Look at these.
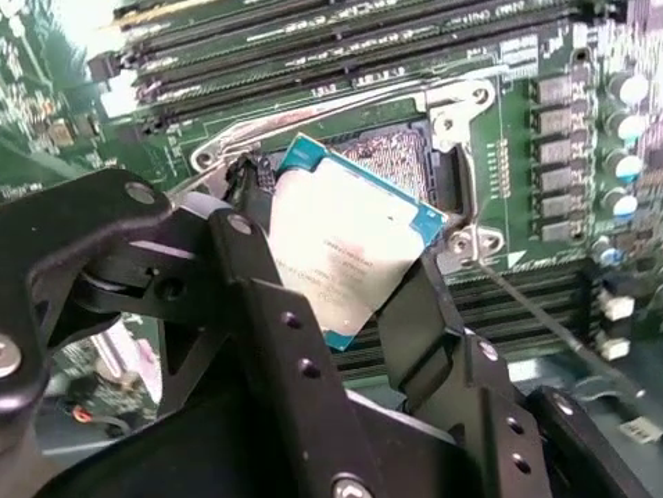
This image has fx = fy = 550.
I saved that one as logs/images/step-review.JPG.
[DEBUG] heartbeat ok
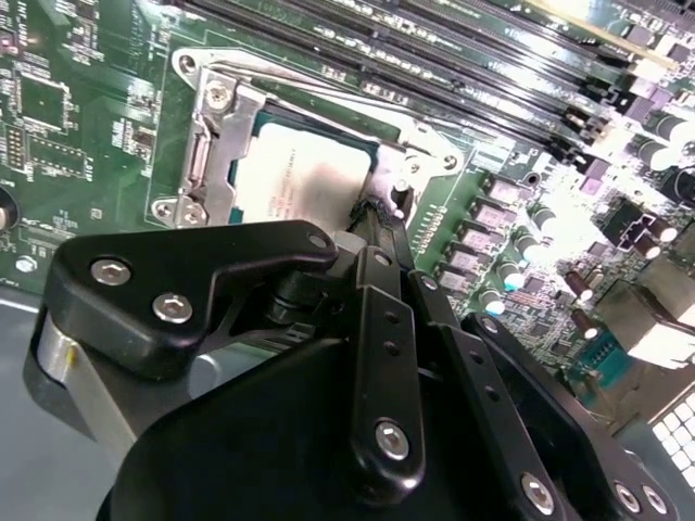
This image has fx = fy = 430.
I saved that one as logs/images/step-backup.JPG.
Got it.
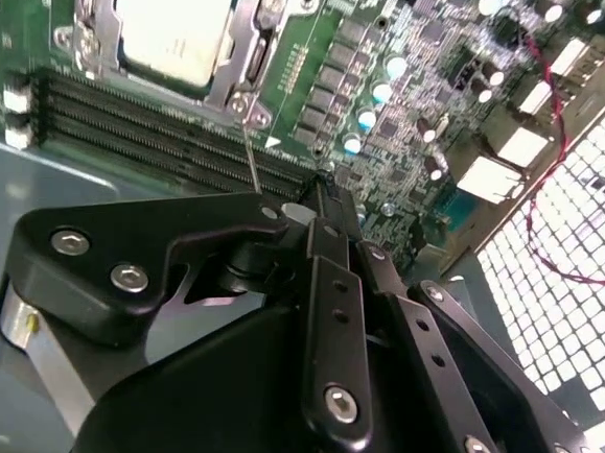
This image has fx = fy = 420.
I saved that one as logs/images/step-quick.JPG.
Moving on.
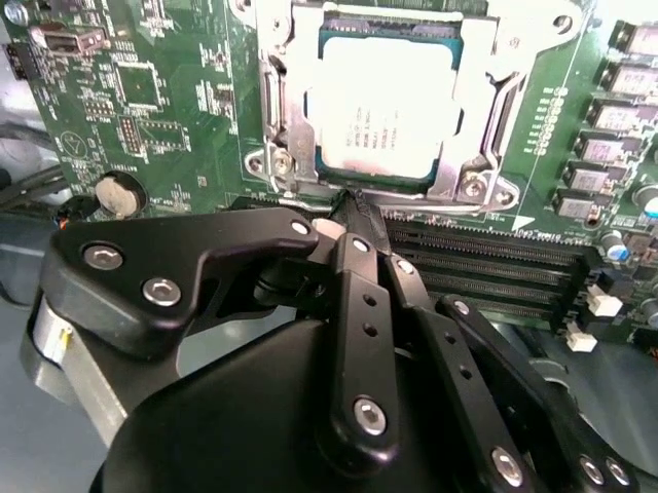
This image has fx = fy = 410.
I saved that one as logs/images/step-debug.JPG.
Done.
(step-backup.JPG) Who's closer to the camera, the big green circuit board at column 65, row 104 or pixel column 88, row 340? I'd say pixel column 88, row 340.
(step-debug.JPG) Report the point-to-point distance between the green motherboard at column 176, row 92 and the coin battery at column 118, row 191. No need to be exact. About 2 inches, straight-line.
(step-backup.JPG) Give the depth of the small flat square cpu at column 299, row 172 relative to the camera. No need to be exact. About 6 inches.
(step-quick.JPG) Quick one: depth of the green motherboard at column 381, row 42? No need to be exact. About 7 inches.
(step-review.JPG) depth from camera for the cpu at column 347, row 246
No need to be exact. Roughly 6 inches.
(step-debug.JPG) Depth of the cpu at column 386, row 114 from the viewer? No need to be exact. The cpu at column 386, row 114 sits about 5 inches away.
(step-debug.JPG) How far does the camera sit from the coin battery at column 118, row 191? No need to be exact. The depth is 7 inches.
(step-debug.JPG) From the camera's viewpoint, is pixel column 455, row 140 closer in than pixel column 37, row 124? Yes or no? yes
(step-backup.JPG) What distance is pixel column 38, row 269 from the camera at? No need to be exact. I'd say 7 inches.
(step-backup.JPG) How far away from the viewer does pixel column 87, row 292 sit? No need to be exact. 3 inches.
